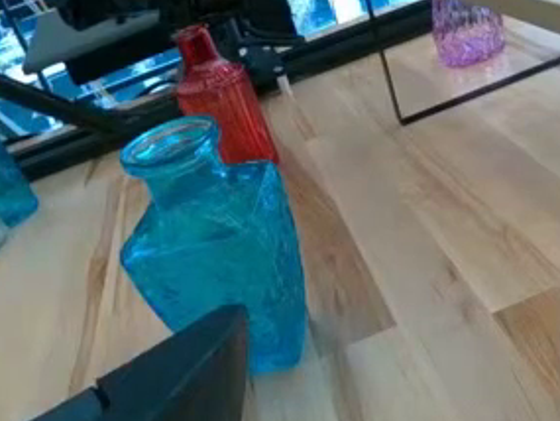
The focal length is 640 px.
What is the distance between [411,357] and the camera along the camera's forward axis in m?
0.30

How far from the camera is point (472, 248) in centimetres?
35.8

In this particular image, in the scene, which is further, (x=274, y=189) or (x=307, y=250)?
(x=307, y=250)

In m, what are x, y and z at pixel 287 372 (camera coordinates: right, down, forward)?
(0.005, 0.083, 0.325)

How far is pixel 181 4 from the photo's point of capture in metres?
0.66

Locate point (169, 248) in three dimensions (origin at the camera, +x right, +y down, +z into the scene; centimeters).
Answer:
(-4.7, 1.7, 28.7)

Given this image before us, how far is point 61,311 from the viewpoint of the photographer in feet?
1.52

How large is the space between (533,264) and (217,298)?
0.17 metres

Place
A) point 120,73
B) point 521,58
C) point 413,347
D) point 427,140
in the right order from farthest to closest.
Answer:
1. point 120,73
2. point 521,58
3. point 427,140
4. point 413,347

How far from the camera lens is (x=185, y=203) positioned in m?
0.29

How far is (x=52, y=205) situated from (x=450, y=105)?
0.40 metres

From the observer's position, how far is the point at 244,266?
29.2 centimetres

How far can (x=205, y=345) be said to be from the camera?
0.09 metres

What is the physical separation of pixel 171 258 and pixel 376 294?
124 millimetres

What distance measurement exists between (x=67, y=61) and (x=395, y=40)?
22.18 inches

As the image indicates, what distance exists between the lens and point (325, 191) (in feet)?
1.58

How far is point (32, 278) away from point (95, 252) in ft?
0.17

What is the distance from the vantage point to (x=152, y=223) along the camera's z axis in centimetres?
29.4

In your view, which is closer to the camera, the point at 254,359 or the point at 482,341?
the point at 482,341

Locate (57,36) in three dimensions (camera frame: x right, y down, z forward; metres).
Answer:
(-0.380, -0.301, 1.151)

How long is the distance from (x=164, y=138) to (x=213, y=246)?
0.05 m

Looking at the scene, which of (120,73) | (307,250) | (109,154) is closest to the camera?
(307,250)

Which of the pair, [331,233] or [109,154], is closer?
[331,233]
